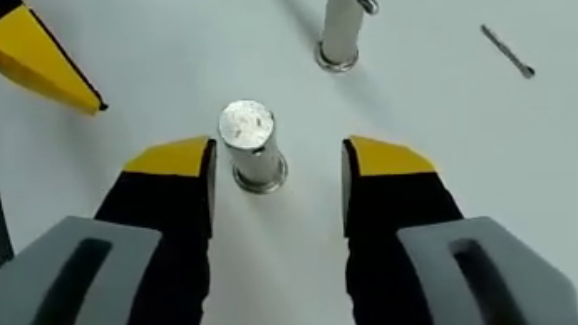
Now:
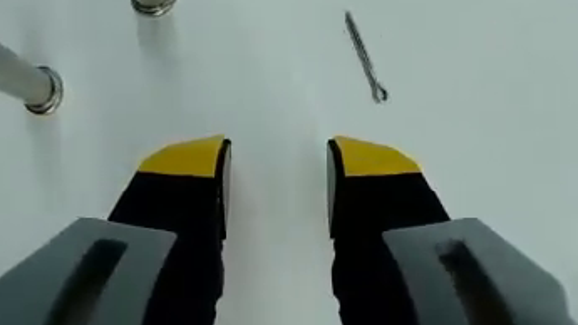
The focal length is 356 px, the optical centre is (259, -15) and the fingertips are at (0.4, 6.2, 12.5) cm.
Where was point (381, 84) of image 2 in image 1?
[526, 65]
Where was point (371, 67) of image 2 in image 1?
[514, 57]
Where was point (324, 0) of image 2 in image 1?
[461, 21]
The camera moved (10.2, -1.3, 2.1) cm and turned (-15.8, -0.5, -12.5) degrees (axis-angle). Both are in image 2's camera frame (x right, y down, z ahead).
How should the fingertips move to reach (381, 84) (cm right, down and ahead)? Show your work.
Same point in image 1: (526, 65)
Lens distortion: too large to triangulate
Depth by eye ≈ 17.4 cm
Right of the camera ≈ 6.4 cm
Down from the camera ≈ 5.2 cm
From the fingertips = (right, down, depth) - fingertips = (6.4, 5.2, 17.4) - (0.4, 6.2, 12.5) = (6.0, -1.0, 4.9) cm
Would the fingertips close on that exact spot? no
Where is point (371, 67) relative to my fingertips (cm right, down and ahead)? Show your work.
Same point in image 1: (514, 57)
Lens distortion: too large to triangulate
Depth by eye ≈ 17.7 cm
Right of the camera ≈ 5.9 cm
Down from the camera ≈ 4.3 cm
From the fingertips = (right, down, depth) - fingertips = (5.9, 4.3, 17.7) - (0.4, 6.2, 12.5) = (5.5, -1.9, 5.2) cm
Would the fingertips close on that exact spot? no
